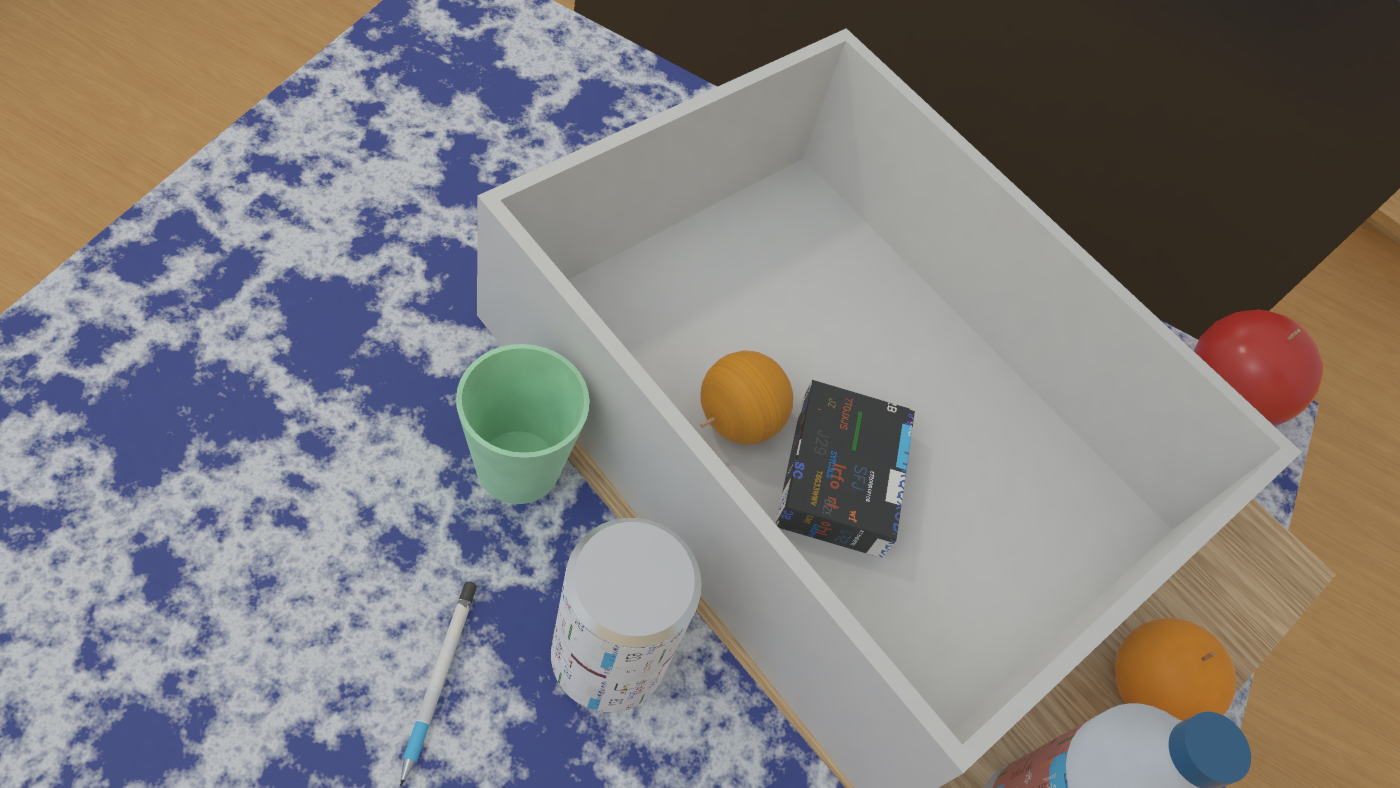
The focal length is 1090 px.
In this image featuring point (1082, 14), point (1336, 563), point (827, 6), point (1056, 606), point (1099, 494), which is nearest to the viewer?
point (1056, 606)

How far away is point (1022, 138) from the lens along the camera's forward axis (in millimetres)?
1074

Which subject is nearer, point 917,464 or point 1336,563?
point 917,464

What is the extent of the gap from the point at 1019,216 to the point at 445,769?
1.576ft

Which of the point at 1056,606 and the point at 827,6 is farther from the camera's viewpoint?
the point at 827,6

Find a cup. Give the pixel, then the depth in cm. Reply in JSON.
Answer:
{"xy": [521, 418], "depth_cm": 67.3}

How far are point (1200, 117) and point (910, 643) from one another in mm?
597

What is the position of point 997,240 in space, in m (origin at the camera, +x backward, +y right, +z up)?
(-0.729, 0.199, 0.103)

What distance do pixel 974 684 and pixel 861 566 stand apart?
9.5cm

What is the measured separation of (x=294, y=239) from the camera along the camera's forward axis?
733mm

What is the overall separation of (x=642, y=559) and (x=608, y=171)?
26.8 centimetres

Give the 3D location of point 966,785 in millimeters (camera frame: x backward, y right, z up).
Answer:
(-620, 152, -223)

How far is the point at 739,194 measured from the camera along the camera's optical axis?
32.20 inches

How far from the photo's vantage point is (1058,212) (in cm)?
111.7

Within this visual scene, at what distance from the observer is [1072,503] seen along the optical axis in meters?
0.73

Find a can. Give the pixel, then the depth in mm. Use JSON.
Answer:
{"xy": [623, 612], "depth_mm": 511}

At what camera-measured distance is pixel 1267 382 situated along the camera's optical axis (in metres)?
0.73

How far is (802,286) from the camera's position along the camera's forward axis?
78.3cm

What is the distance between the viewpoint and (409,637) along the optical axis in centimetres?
60.9
